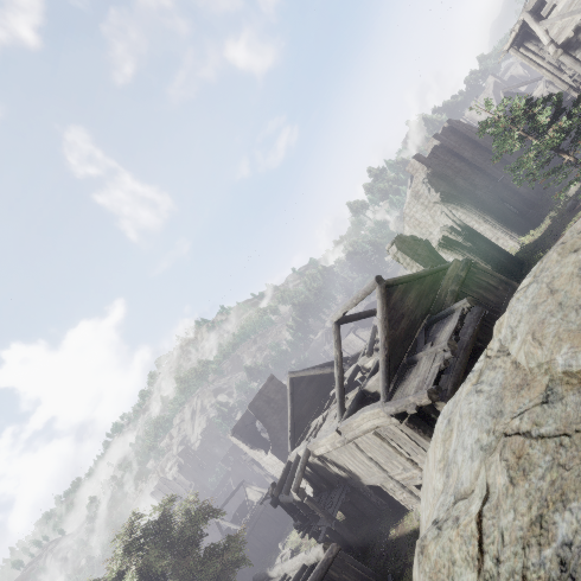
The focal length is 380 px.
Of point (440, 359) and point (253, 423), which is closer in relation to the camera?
point (440, 359)

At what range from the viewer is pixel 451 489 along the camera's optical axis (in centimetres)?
351

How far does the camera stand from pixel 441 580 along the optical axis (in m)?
2.59

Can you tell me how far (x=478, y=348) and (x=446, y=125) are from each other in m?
30.8

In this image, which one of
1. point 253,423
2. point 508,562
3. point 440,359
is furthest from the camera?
point 253,423

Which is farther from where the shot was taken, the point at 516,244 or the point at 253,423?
the point at 253,423

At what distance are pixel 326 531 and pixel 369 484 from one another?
371 cm

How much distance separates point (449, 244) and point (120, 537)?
27.8 meters

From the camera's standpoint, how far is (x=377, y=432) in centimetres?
1523

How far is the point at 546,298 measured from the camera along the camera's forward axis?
3676 mm

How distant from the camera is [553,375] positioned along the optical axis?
9.89 ft

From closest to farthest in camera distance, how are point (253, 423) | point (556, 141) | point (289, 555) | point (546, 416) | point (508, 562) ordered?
point (508, 562) → point (546, 416) → point (556, 141) → point (289, 555) → point (253, 423)

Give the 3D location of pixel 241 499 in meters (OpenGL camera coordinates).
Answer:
(-8.59, -36.90, -66.17)

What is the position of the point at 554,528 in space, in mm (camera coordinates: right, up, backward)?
(1455, -1311, -2076)

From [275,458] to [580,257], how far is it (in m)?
34.1

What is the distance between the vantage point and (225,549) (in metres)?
21.3

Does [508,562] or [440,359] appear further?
[440,359]

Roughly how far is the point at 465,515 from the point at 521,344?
1749mm

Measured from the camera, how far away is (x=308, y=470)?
2384 cm

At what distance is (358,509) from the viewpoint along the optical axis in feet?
74.2

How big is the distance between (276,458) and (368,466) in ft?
57.8

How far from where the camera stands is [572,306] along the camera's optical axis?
3.18 m

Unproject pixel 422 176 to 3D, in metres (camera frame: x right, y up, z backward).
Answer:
(11.52, 9.92, -33.20)
